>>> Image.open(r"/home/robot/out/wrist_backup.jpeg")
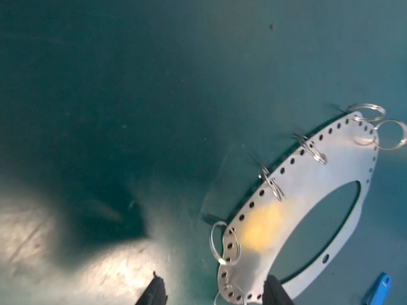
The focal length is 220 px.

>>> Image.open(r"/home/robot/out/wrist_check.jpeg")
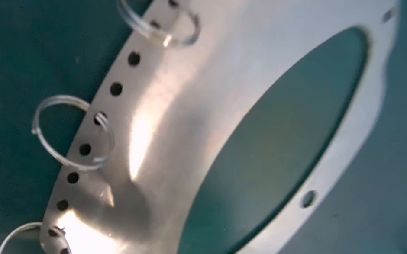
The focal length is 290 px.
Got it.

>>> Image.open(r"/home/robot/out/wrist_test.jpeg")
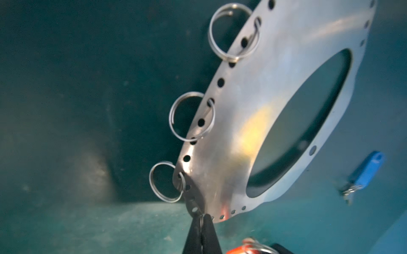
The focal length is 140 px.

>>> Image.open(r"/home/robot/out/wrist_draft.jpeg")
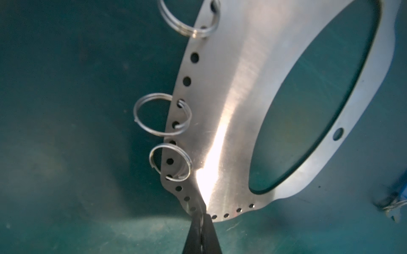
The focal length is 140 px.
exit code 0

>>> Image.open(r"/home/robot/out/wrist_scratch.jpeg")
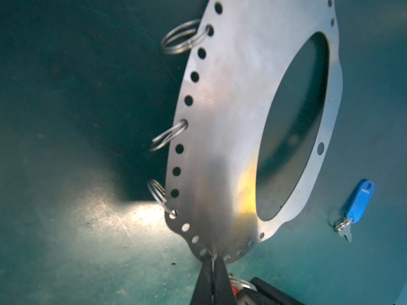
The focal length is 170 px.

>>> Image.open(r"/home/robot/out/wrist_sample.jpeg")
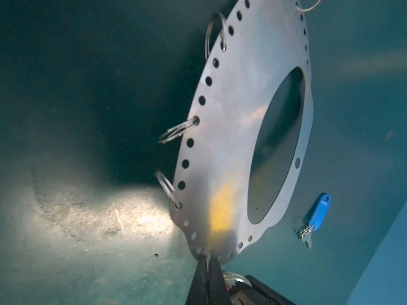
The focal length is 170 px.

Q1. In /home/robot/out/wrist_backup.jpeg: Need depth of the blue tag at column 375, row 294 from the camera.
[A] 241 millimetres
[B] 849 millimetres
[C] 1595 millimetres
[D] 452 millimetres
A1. A

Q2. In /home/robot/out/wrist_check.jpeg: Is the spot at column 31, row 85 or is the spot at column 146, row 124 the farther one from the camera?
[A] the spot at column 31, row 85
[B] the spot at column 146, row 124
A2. B

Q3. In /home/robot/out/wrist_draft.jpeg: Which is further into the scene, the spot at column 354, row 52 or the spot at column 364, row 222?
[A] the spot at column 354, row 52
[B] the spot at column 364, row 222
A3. B

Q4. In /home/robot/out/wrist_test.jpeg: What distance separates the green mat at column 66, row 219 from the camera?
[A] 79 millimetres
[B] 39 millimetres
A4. A

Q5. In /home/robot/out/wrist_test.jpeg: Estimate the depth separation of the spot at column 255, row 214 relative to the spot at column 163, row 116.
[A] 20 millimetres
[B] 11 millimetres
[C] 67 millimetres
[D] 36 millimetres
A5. C

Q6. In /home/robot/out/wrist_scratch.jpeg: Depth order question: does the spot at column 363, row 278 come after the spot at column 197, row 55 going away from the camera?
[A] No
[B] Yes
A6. B

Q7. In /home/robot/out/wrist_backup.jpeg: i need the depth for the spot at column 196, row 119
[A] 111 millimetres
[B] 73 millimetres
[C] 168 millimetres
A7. A

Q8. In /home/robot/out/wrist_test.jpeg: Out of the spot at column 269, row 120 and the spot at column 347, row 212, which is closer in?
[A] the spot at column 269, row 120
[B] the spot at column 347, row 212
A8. A

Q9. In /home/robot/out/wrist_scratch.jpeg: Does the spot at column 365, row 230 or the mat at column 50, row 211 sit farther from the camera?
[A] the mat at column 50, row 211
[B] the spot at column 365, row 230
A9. B

